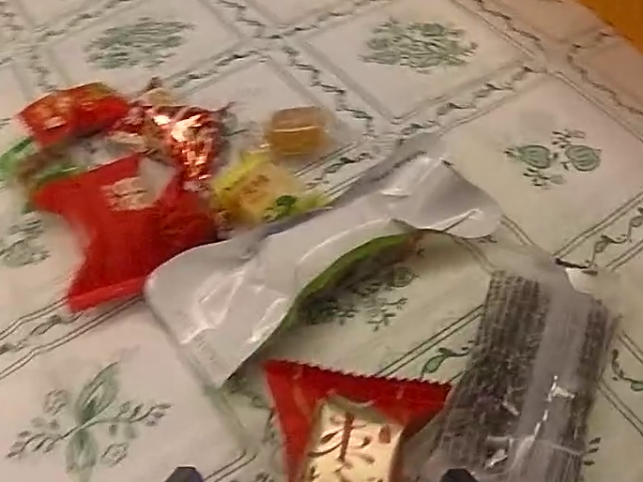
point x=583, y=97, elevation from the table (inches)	0.0
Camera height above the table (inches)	7.8
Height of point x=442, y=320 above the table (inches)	0.0
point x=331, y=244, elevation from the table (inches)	0.9
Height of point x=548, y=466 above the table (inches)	0.8
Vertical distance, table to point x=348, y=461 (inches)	1.2
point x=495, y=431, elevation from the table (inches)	0.8
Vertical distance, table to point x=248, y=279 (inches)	0.7
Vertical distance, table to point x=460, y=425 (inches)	0.7
